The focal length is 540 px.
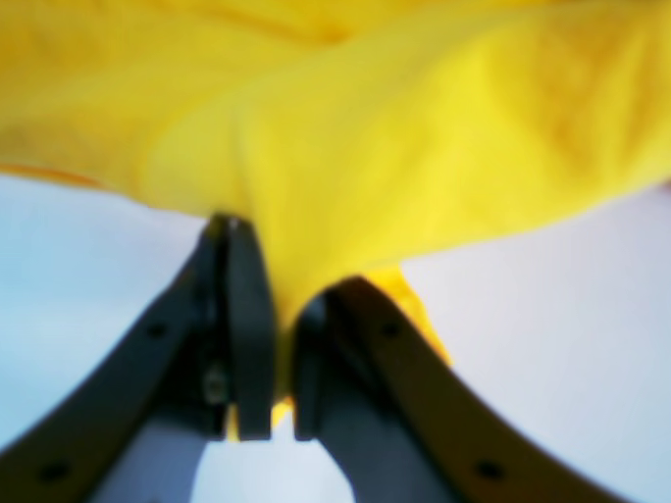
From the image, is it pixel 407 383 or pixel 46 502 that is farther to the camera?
pixel 407 383

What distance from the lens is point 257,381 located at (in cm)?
9.1

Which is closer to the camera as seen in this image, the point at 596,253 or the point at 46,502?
the point at 46,502

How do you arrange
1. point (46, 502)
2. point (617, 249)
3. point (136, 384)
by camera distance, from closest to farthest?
point (46, 502), point (136, 384), point (617, 249)

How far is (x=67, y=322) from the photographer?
0.239 meters

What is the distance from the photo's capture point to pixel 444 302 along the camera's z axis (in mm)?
183

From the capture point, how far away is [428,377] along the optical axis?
2.97 inches

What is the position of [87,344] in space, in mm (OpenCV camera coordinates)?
(-113, 43, 233)

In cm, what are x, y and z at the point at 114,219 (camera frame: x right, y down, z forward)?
(-9.9, -1.5, 23.3)

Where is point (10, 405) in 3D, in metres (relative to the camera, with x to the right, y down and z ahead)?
(-0.162, 0.077, 0.248)

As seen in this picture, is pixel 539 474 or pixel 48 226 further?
pixel 48 226

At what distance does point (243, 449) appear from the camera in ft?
0.661

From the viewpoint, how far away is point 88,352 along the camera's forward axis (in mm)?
232

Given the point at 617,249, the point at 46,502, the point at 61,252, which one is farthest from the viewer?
the point at 61,252

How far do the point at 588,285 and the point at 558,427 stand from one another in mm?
44

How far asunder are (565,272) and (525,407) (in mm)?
43

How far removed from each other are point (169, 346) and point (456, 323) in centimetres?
12.2

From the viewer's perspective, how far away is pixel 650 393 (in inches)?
6.44

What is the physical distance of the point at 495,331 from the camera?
177 millimetres

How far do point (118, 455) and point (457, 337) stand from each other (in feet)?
0.455

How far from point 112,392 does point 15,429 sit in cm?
23.0

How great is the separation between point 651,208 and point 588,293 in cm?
3.0

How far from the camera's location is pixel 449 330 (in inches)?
7.16
